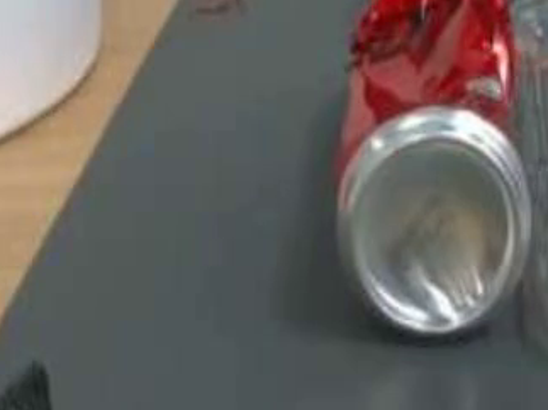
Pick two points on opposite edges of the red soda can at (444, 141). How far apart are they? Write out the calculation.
Real size ≈ 4.9 cm
Edges: (341, 141), (511, 141)
Apparent size = 511 - 341 = 170 px
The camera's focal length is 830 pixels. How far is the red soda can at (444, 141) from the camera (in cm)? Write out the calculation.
Depth = focal length × real size / apparent size = 830 × 4.9 / 170 = 23.9 cm
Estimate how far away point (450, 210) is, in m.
0.232
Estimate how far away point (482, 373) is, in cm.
23.8
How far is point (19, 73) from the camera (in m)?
0.355
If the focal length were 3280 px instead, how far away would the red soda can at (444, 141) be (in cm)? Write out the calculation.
Depth = focal length × real size / apparent size = 3280 × 4.9 / 170 = 94.5 cm
